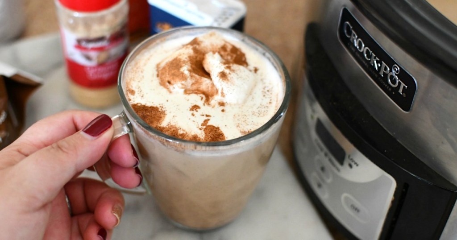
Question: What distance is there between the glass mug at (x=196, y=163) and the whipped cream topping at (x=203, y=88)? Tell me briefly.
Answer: That's roughly 4.6 cm.

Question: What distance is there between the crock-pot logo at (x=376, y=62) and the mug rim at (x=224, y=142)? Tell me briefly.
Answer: That's roughly 9.1 cm.

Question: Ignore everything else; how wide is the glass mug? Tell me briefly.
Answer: I'd put it at 8.7 cm.

